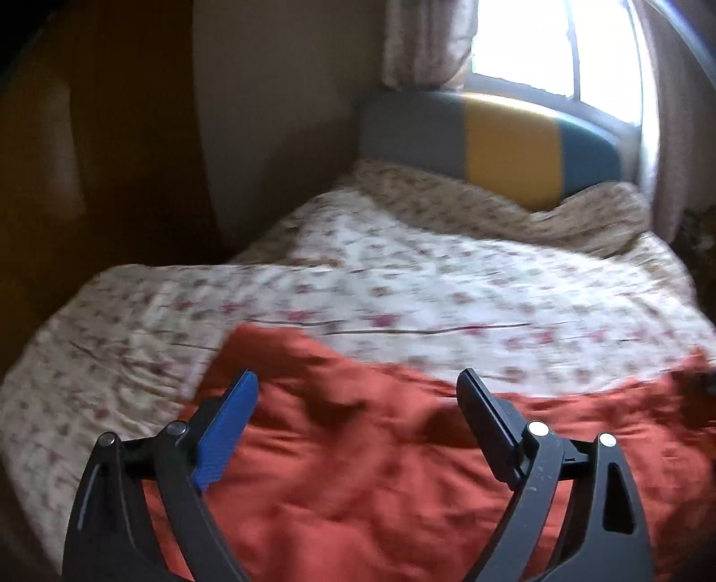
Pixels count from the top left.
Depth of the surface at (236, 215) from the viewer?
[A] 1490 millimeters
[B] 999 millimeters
A
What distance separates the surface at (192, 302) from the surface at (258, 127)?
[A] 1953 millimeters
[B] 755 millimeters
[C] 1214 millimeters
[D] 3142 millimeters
C
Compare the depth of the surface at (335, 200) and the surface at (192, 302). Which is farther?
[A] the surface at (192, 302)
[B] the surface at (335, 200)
B
